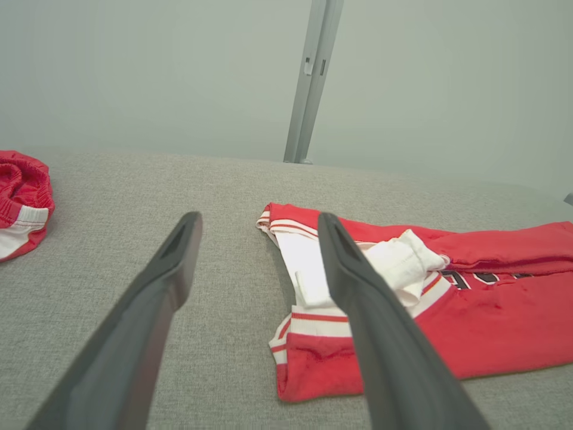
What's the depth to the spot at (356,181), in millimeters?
about 475 millimeters
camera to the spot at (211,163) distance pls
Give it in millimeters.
about 447 millimeters
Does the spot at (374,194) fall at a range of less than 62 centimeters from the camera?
yes
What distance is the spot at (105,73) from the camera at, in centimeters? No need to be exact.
about 61 centimeters
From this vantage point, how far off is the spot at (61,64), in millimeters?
about 586 millimeters
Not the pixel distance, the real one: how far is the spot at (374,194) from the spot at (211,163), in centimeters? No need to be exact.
about 25 centimeters
